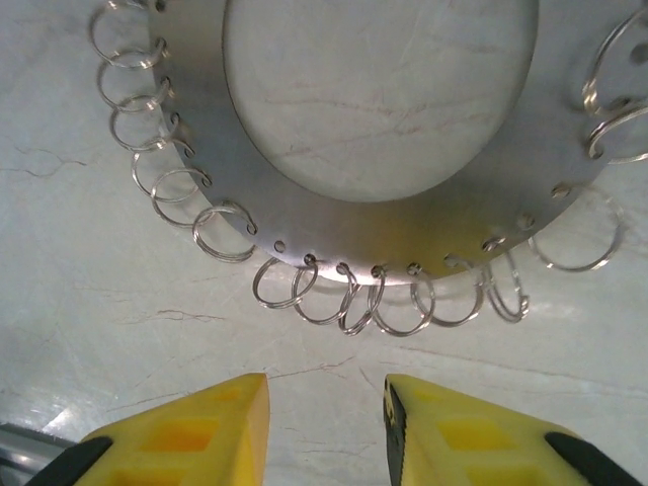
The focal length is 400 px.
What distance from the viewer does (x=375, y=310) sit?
13.6cm

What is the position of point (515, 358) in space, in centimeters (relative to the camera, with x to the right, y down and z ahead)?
(6.3, 3.7, 12.7)

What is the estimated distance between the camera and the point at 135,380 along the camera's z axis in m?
0.18

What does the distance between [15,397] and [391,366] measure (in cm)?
21.5

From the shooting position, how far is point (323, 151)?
0.12 metres

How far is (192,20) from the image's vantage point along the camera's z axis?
12.3cm

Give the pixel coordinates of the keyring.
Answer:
(414,333)

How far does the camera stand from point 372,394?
0.15m

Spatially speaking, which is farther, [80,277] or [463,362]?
[80,277]

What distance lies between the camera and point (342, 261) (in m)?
0.13

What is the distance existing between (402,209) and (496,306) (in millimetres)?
42

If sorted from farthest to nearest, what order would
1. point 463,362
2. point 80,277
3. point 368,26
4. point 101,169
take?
1. point 80,277
2. point 101,169
3. point 463,362
4. point 368,26

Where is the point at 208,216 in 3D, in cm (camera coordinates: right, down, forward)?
(-4.0, -1.0, 14.5)

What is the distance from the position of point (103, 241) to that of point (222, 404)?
4.67 inches

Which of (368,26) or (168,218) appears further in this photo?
(168,218)

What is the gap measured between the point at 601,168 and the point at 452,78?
0.05 meters

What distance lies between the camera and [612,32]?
94mm

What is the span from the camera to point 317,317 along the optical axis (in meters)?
0.14
